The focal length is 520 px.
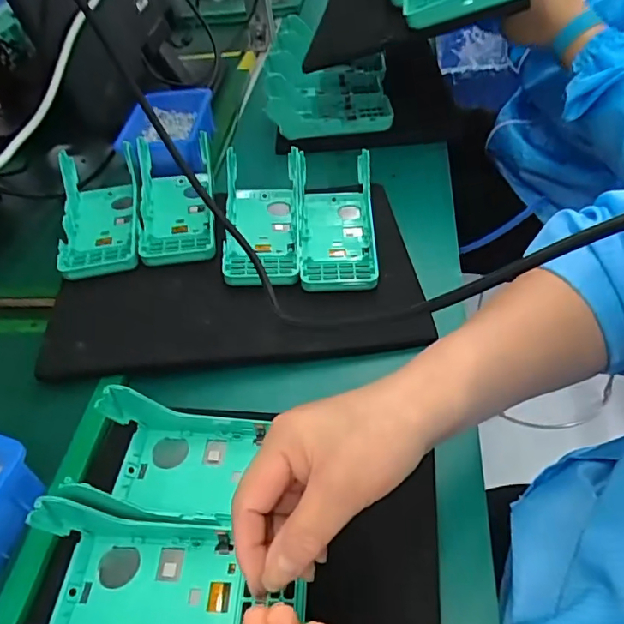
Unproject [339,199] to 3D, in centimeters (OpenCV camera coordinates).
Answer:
(3.0, -12.7, 59.0)

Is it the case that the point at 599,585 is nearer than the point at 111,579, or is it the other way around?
the point at 599,585

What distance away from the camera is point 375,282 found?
485mm

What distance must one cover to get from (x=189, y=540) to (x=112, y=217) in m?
0.372

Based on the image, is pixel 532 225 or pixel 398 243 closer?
pixel 398 243

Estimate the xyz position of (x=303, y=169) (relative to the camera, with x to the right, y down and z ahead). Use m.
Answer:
(-0.010, -0.158, 0.581)

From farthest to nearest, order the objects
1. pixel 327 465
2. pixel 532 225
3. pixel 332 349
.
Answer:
pixel 532 225 → pixel 332 349 → pixel 327 465

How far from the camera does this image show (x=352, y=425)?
251 millimetres

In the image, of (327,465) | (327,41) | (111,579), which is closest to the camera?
(327,465)

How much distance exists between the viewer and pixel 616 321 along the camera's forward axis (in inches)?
12.36

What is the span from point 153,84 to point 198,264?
0.345 metres

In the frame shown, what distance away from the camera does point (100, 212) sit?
58.3 cm

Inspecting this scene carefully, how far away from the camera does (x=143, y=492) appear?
371 mm

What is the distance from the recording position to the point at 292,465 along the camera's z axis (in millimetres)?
250

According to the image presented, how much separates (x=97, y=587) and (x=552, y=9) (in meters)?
0.822

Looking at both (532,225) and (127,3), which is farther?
(532,225)

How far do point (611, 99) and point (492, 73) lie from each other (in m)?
0.691

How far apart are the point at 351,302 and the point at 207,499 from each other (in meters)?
0.217

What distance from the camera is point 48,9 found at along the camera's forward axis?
544 millimetres

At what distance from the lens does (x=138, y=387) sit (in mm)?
444

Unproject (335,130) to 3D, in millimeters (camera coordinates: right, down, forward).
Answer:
(32, -244, 706)

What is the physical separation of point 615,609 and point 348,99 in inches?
26.89

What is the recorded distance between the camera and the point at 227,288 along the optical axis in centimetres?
49.6
